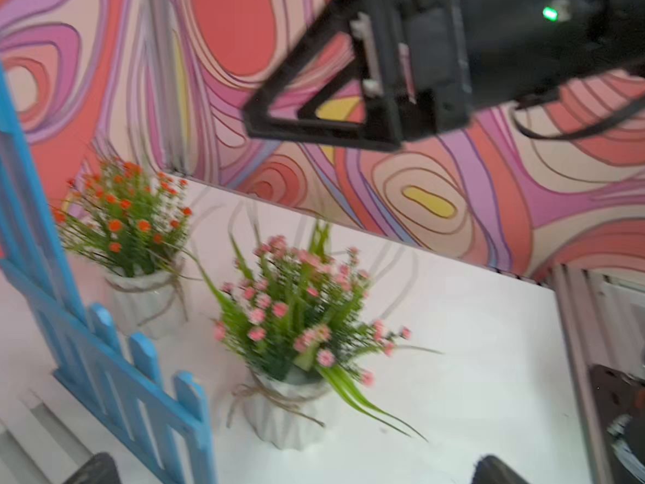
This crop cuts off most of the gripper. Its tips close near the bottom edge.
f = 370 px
The white pot at (290, 431): how far in front of the fingers, along the direction the hand points? (Unit: cm) A rough figure will do.
16

How far to the side of the end effector does the foliage at (122, 223) lie? (Unit: cm) A rough figure will do. Use signs: + is right.
-16

Forward distance along the gripper's pointing direction, fingertips to the foliage at (122, 223)? (Unit: cm) A rough figure will do.
27

